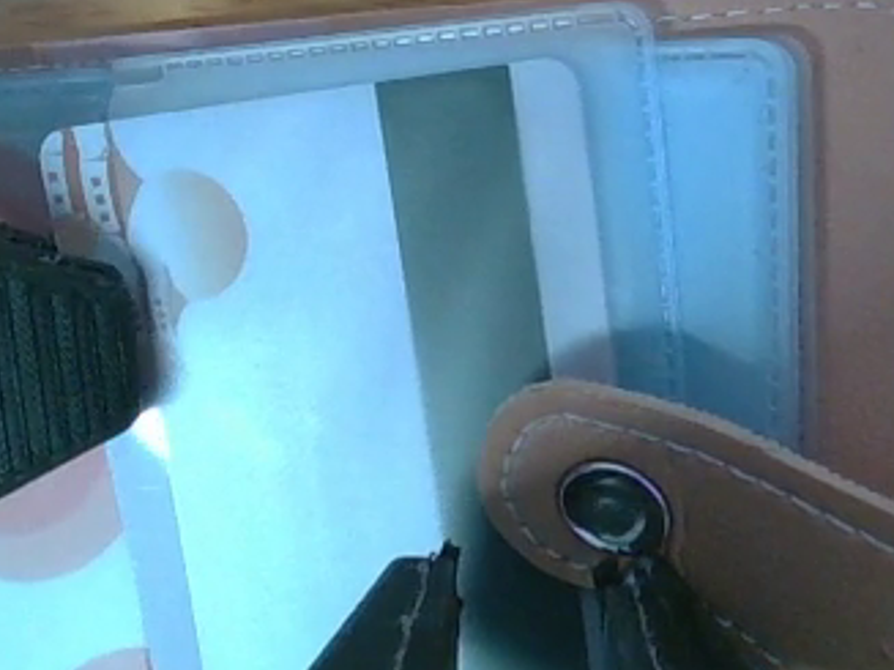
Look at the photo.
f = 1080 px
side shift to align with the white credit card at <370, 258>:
Left 1.5 centimeters.
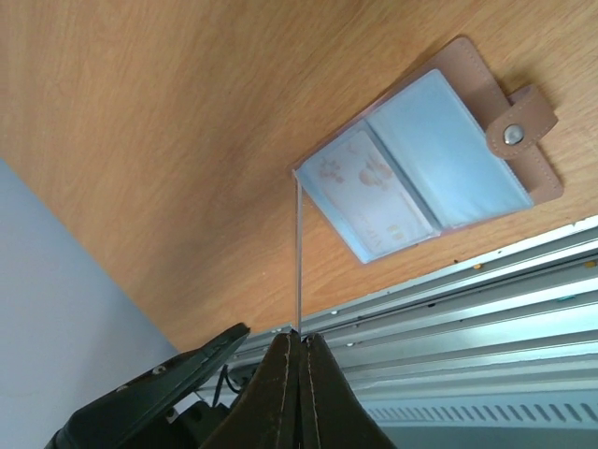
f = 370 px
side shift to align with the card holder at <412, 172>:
Right 7.4 centimeters.
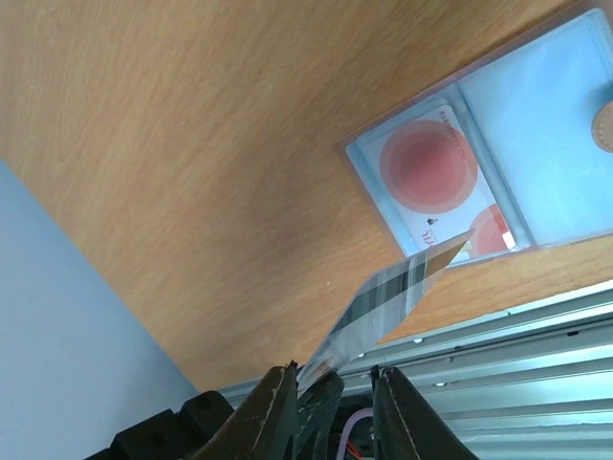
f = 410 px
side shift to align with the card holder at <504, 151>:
Right 8.2 centimeters.
